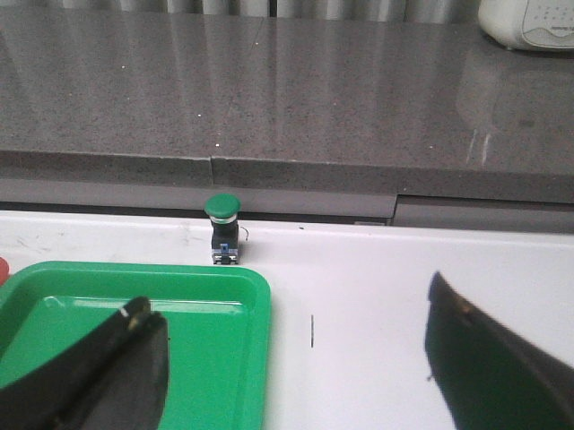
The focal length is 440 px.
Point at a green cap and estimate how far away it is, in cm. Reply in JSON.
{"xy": [221, 206], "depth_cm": 47.7}
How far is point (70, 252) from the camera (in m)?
0.519
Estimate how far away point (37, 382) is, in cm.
7.6
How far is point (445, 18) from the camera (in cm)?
101.9
